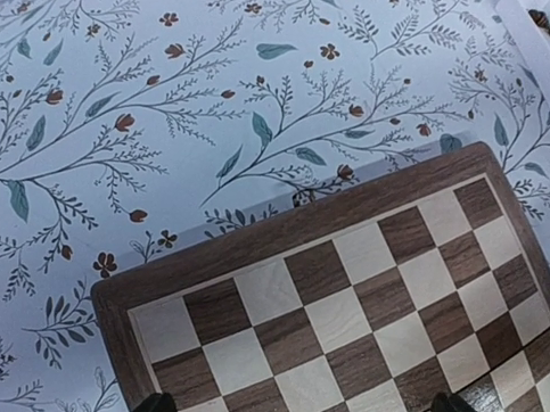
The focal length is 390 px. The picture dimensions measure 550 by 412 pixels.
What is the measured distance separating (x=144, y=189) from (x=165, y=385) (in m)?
0.128

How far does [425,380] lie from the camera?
0.651 ft

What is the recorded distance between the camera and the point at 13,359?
0.211 m

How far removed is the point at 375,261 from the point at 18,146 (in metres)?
0.277

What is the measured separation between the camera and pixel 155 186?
10.05 inches

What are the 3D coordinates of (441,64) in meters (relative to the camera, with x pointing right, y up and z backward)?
(0.145, 0.127, -0.307)

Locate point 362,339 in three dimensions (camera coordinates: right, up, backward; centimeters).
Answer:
(4.9, -7.5, -20.6)

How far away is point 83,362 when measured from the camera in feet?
0.705

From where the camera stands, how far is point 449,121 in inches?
11.31

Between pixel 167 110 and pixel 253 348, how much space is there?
0.178 metres

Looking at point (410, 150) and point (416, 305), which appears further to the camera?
point (410, 150)

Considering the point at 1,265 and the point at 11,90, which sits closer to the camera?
the point at 1,265

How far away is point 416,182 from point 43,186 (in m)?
0.261

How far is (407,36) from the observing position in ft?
1.030

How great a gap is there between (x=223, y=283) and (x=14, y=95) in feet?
0.817

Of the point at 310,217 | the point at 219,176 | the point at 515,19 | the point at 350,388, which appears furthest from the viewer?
the point at 515,19

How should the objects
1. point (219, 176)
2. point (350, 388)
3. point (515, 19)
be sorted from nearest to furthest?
point (350, 388)
point (219, 176)
point (515, 19)

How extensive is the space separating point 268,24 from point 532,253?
0.904 ft

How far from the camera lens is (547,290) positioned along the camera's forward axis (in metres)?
0.219

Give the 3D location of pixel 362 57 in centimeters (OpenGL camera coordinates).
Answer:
(7.1, 12.4, -30.2)

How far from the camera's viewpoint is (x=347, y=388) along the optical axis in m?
0.196

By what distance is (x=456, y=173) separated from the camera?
24.4 cm

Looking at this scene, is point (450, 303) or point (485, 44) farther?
point (485, 44)
